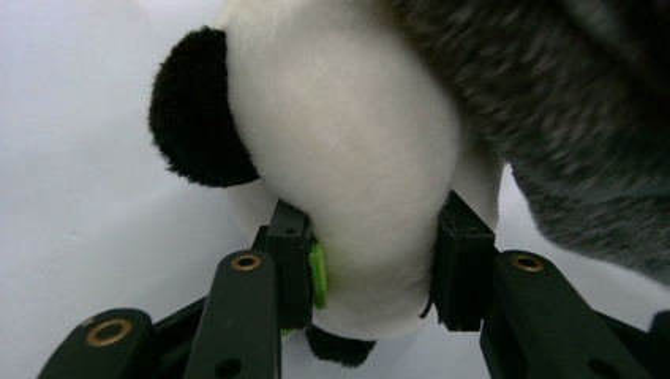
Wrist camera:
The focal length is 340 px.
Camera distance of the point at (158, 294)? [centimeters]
14.4 centimeters
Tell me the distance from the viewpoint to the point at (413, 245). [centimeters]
8.5 centimeters
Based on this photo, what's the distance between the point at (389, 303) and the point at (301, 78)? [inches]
2.6 inches
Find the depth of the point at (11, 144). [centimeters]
15.2 centimeters
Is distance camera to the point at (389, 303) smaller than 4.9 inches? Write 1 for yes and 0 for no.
1
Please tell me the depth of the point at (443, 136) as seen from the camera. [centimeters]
9.8 centimeters
